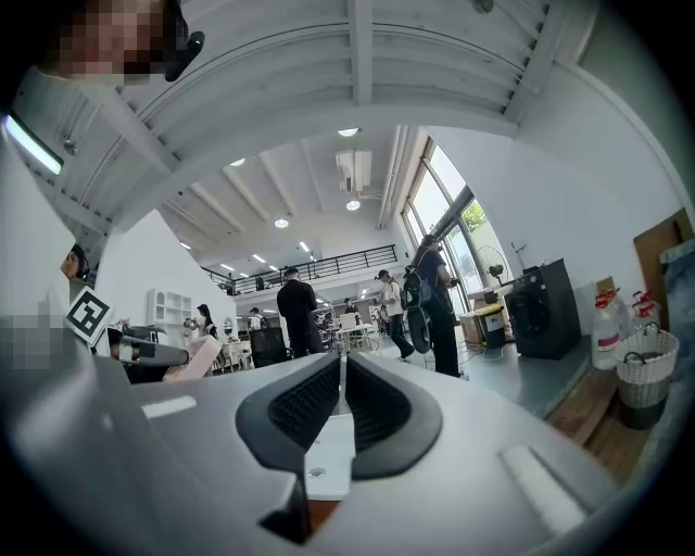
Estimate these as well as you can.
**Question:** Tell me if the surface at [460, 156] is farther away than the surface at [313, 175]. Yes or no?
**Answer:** No.

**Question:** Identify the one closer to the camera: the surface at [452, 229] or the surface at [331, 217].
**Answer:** surface at [452, 229]

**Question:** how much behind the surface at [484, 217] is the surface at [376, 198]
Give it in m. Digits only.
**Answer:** 3.35

